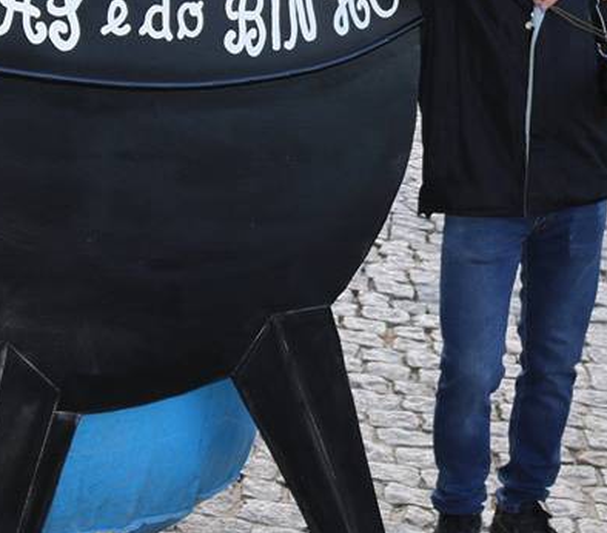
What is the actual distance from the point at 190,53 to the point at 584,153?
1191 mm

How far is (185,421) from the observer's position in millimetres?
3813

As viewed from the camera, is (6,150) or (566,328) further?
(566,328)

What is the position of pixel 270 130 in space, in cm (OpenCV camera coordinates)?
(-7, -29, 348)

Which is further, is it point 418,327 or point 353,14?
point 418,327

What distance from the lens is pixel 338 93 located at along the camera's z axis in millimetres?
3580

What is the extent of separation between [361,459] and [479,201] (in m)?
0.68

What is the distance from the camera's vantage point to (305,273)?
3664mm

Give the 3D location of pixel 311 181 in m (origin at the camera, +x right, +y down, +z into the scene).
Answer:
(0.02, -0.19, 3.58)

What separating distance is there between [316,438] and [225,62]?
92cm

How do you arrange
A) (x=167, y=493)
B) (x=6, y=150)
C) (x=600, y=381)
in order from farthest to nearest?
(x=600, y=381) > (x=167, y=493) > (x=6, y=150)

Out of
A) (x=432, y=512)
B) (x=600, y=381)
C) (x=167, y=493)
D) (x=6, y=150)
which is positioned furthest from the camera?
(x=600, y=381)

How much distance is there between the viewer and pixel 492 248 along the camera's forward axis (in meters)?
4.08

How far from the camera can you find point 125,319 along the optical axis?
3441 millimetres

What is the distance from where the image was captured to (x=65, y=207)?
3.31m

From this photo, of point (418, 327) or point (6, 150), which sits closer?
point (6, 150)

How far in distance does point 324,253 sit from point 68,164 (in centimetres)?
67

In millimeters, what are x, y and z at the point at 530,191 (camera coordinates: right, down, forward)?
(556, -182, 3997)

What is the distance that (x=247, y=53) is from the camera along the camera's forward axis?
3.40m

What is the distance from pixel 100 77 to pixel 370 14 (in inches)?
26.9

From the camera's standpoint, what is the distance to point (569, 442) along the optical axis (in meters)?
5.31

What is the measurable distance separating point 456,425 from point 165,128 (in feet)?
4.32

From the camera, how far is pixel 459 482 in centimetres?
432
